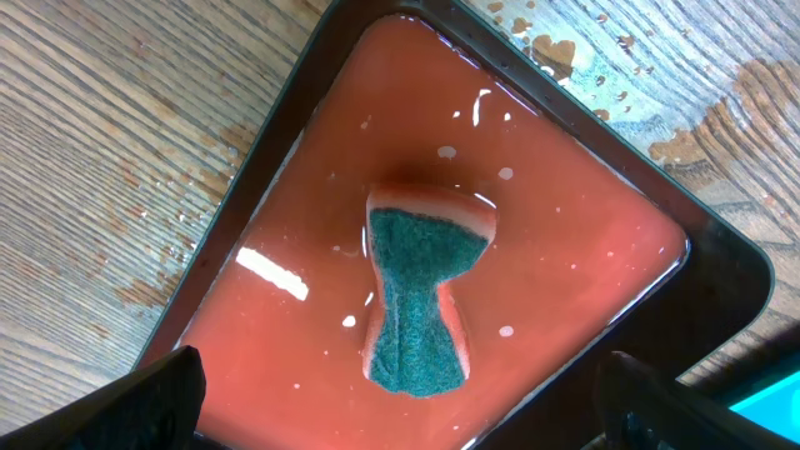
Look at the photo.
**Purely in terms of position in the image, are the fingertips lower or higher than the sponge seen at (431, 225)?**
lower

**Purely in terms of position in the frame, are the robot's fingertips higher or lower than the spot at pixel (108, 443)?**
higher

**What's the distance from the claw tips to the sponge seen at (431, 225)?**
68 millimetres

